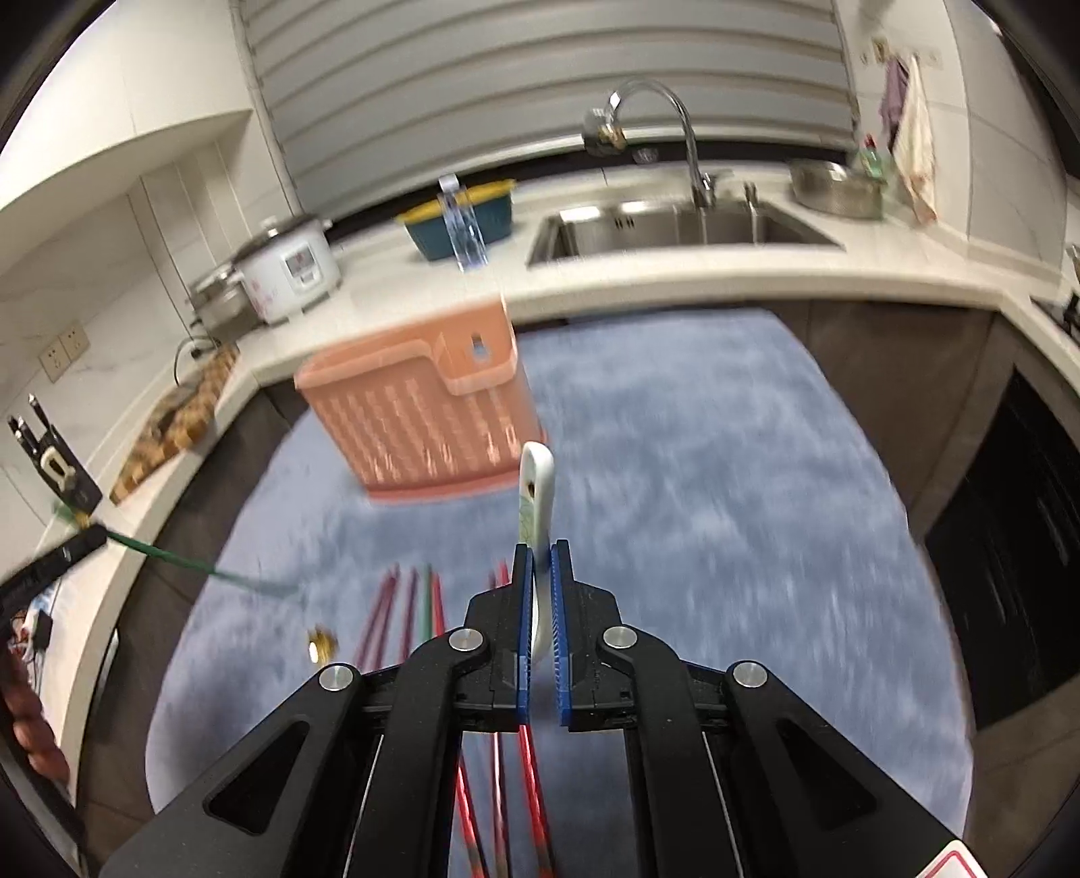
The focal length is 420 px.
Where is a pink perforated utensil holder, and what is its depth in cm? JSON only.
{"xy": [429, 412], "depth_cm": 31.4}
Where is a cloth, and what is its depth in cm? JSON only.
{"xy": [721, 492], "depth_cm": 29.6}
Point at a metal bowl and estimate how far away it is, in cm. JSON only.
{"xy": [827, 187], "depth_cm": 62.9}
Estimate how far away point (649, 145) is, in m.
0.865
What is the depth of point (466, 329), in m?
0.329
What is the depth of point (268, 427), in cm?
72.7
